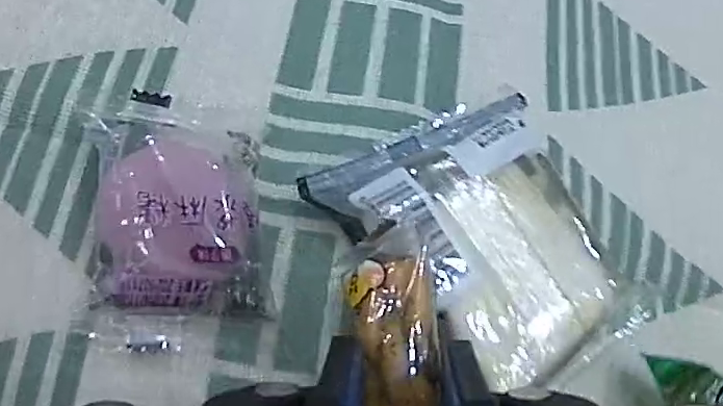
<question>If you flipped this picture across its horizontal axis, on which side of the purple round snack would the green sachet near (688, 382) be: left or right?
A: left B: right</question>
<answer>B: right</answer>
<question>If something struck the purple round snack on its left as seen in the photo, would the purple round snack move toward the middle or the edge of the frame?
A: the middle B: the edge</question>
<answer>A: the middle</answer>
